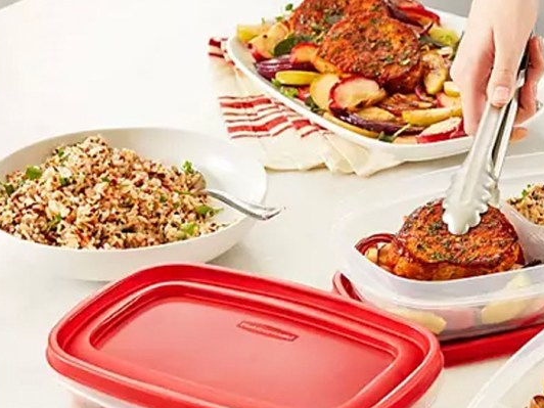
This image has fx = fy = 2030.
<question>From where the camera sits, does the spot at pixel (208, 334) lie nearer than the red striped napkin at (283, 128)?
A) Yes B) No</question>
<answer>A</answer>
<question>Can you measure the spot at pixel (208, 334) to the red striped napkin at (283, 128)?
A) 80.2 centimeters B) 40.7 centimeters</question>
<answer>B</answer>
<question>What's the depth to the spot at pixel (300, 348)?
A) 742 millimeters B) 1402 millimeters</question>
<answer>B</answer>
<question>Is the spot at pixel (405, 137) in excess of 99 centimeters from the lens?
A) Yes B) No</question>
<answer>A</answer>
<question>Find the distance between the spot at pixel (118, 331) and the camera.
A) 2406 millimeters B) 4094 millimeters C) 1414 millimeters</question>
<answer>C</answer>
